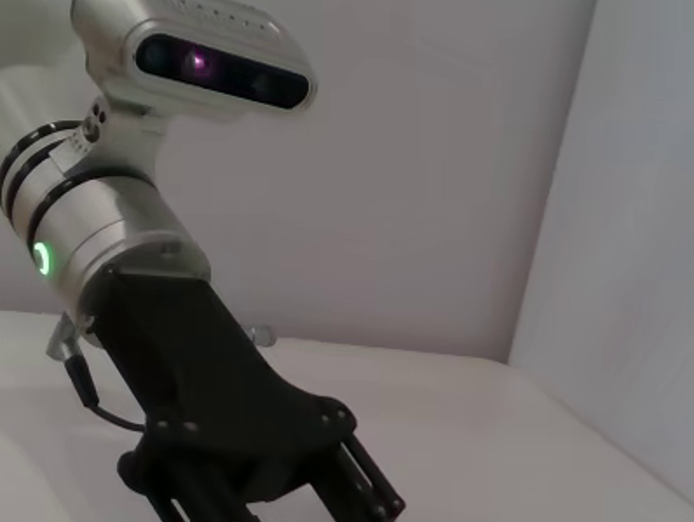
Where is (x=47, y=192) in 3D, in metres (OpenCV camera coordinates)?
(-0.110, -0.025, 0.398)

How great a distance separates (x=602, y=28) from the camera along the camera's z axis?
83.7 cm

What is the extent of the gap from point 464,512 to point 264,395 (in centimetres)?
28.1

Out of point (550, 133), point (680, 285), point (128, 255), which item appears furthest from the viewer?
point (550, 133)

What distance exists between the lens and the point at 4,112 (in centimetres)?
41.2

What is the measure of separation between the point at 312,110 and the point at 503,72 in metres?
0.160

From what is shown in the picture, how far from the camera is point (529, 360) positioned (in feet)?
2.869

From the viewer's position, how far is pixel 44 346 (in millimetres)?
716

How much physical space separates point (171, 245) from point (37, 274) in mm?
437

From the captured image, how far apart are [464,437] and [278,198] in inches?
9.60

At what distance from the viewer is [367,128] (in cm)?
83.6

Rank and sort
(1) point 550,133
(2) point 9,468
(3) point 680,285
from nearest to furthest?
1. (2) point 9,468
2. (3) point 680,285
3. (1) point 550,133

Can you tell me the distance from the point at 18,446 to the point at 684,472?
1.371 feet

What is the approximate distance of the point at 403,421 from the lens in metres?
0.721

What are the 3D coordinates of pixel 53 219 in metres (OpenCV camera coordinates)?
(-0.107, -0.015, 0.393)

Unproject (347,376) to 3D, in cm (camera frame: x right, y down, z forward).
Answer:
(0.1, 8.6, 78.5)

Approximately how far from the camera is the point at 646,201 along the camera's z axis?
0.760 meters

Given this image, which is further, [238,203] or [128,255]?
[238,203]

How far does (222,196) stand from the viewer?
818mm

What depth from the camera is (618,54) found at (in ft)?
2.664

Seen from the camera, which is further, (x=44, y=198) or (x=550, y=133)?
(x=550, y=133)

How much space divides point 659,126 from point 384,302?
0.865 feet
